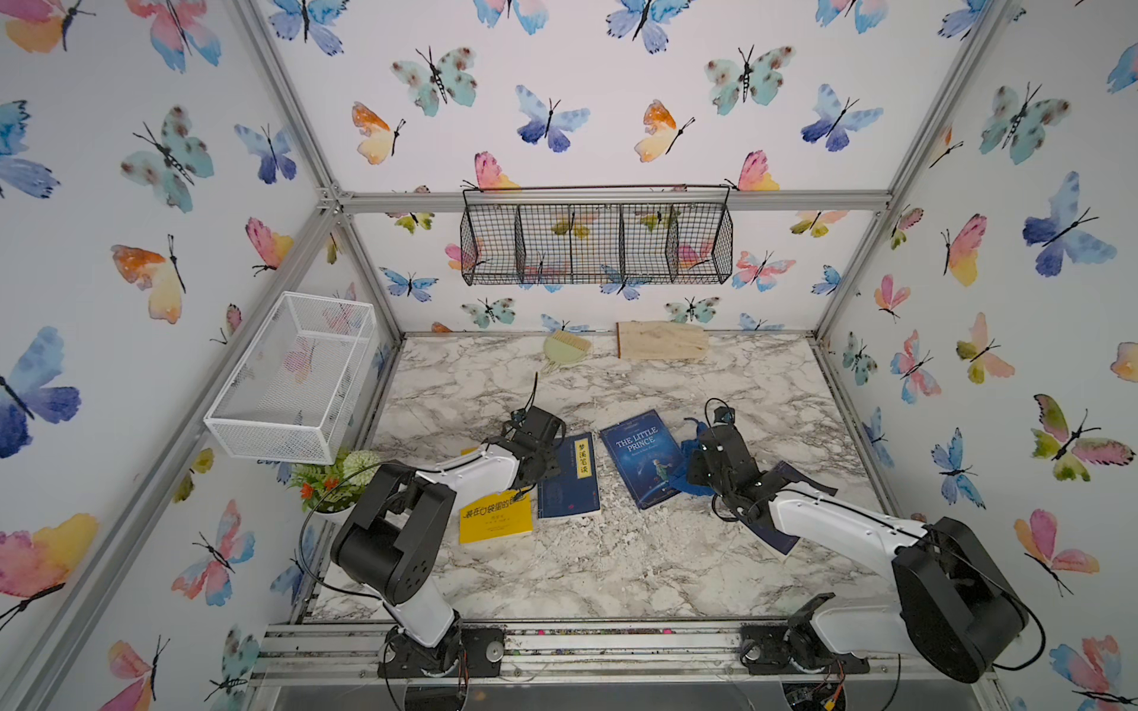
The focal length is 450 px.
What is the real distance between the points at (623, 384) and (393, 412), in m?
0.564
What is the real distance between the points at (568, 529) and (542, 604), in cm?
14.3
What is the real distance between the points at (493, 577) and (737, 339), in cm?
85.7
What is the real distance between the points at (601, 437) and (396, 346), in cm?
66.2
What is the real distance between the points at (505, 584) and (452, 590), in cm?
9.6
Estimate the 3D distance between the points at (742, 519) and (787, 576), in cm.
28.7
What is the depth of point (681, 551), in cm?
86.5
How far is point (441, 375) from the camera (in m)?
1.151
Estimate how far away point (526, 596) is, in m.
0.815
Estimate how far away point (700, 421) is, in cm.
93.3
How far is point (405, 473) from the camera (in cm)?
50.3
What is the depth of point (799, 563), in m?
0.851
